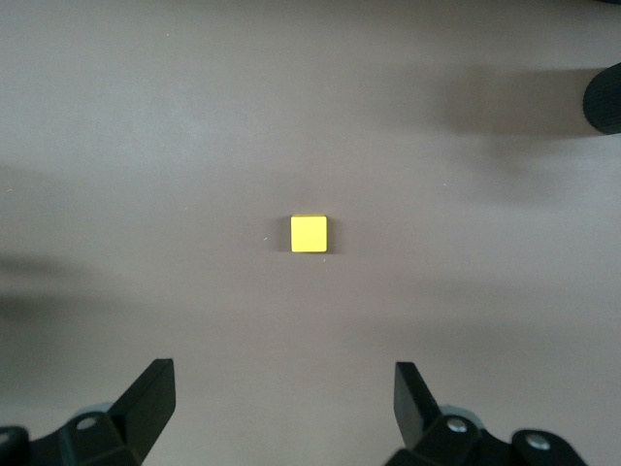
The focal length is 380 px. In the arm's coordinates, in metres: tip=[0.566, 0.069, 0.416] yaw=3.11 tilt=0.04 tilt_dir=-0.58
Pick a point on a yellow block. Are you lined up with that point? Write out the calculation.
Yellow block: at (309, 228)
Where the gripper would land: (311, 251)
Error right in the image ≈ -0.003 m
Error up in the image ≈ 0.033 m
Image right, in the arm's axes = (cos(yaw), sin(yaw)) = (cos(3.11), sin(3.11)) = (-1.000, 0.032)
Image up, in the arm's axes = (-sin(yaw), cos(yaw)) = (-0.032, -1.000)
Move = error right × image right + error up × image up = -0.003 × (-1.000, 0.032) + 0.033 × (-0.032, -1.000) = (0.002, -0.033) m
Target = tip + move = (0.566, 0.069) + (0.002, -0.033) = (0.568, 0.036) m
Distance to move = √(0.002² + (-0.033)²) = 0.033 m
Lined up (within 0.02 m)? 0.033 ≥ 0.02, so no
